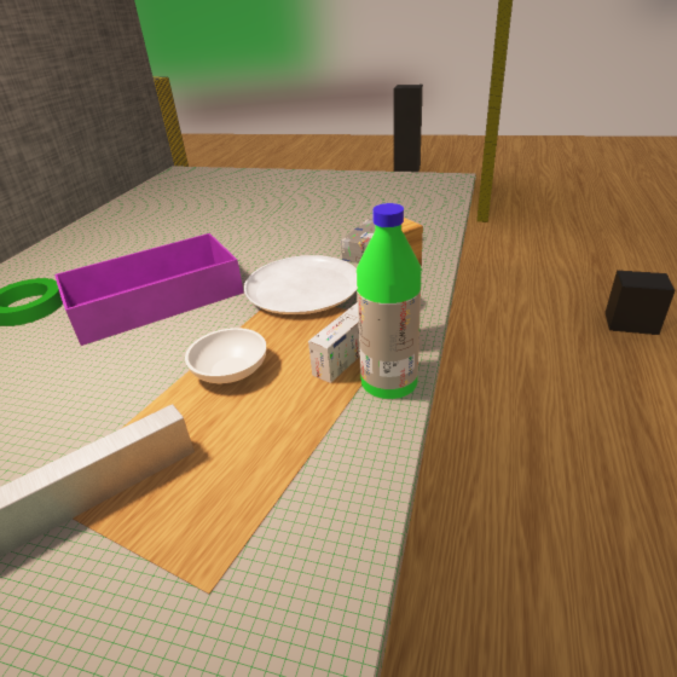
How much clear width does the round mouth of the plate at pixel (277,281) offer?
About 17.8 cm.
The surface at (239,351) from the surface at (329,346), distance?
About 14.5 cm.
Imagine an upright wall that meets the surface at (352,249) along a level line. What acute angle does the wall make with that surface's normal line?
About 90 degrees.
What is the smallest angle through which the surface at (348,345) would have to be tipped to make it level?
About 90 degrees.
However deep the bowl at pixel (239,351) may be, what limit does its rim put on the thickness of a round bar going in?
About 9.3 cm.
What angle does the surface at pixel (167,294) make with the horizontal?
About 90 degrees.
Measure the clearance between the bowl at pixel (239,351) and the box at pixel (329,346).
About 5.8 cm.
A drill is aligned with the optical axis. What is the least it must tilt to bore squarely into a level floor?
About 55 degrees.
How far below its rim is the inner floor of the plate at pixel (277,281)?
About 1.3 cm.
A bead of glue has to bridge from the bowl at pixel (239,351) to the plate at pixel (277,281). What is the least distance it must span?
About 7.3 cm.
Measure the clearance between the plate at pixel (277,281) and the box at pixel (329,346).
About 6.5 cm.
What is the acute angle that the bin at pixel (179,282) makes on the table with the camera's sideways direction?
About 31 degrees.
